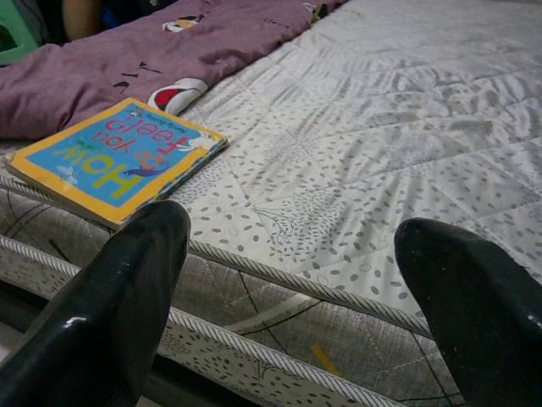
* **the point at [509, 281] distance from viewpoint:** 6 cm
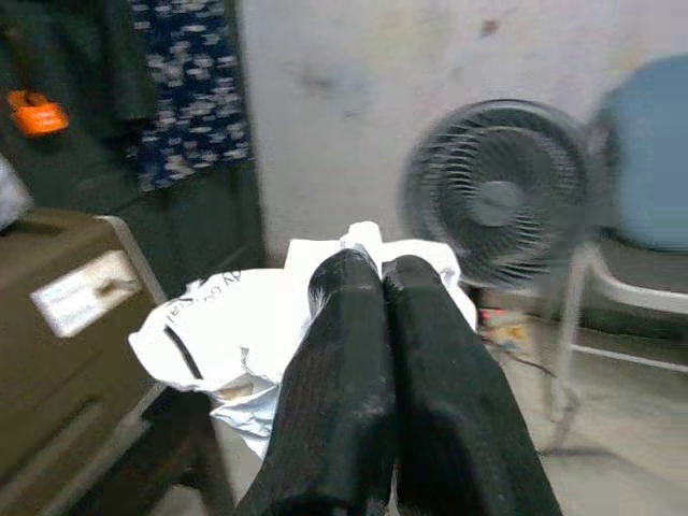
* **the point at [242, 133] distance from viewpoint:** 121 cm
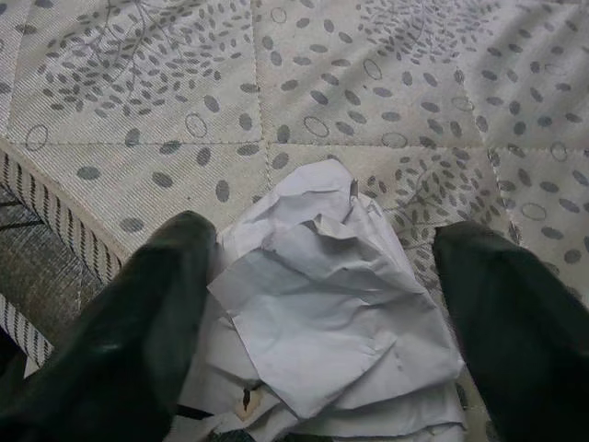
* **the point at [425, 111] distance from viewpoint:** 16 cm
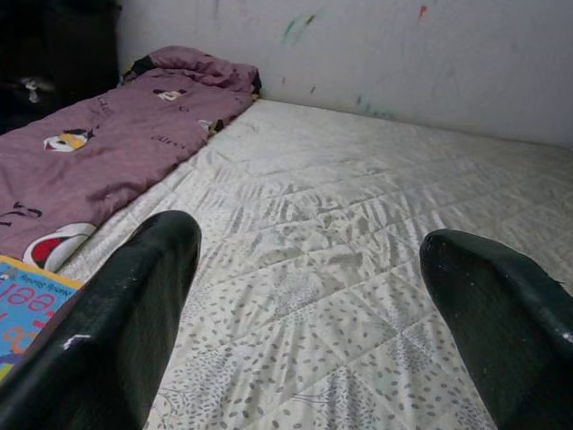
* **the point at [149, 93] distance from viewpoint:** 119 cm
